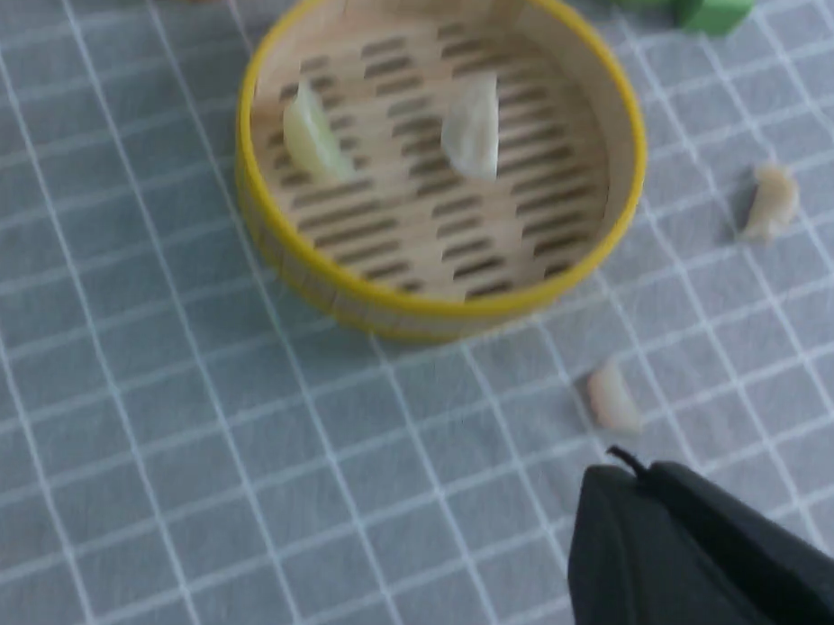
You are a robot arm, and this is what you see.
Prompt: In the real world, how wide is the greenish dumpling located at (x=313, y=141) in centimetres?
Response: 2.7

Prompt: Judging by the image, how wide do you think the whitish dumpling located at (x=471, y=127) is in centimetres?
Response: 3.2

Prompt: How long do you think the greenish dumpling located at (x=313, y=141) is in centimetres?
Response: 5.0

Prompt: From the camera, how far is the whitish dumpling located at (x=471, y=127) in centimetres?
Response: 45.3

